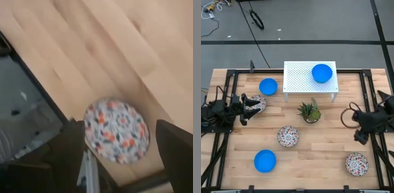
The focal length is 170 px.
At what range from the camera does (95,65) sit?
0.335 metres

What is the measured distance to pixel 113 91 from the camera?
1.096 ft

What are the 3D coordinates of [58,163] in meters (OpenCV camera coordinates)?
(-0.013, 0.023, 0.061)

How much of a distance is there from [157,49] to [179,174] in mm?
236

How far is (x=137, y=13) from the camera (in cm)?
27.5

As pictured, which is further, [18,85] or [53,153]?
[18,85]

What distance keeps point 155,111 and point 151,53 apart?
0.335 ft

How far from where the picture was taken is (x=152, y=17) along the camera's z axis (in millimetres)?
266

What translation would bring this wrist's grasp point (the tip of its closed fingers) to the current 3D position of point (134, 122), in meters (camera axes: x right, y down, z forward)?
(0.054, 0.028, 0.205)

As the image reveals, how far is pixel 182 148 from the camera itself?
2.91 inches

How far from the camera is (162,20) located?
0.262 meters

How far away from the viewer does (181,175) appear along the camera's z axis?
2.99 inches

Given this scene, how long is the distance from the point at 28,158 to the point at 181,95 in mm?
274

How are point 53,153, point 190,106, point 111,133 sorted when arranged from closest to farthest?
1. point 53,153
2. point 190,106
3. point 111,133

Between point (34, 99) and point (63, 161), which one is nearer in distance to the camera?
point (63, 161)

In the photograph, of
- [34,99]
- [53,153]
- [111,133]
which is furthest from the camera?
[34,99]

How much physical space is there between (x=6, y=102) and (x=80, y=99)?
1721 millimetres

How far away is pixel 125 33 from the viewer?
0.959 feet

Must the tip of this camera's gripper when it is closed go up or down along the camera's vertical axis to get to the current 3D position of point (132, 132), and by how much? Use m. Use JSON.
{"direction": "down", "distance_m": 0.047}

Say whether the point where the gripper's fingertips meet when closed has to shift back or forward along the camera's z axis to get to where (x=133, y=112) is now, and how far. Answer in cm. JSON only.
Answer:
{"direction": "forward", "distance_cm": 20.1}

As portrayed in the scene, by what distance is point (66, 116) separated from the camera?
408mm

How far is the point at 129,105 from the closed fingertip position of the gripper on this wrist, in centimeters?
20.9

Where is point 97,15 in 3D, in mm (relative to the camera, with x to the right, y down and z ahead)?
(3, -142, 305)

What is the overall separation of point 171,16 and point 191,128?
0.185 meters

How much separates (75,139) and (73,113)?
0.318 meters

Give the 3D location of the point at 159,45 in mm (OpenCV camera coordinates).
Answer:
(102, -82, 273)

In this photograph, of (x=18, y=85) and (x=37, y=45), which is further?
(x=18, y=85)
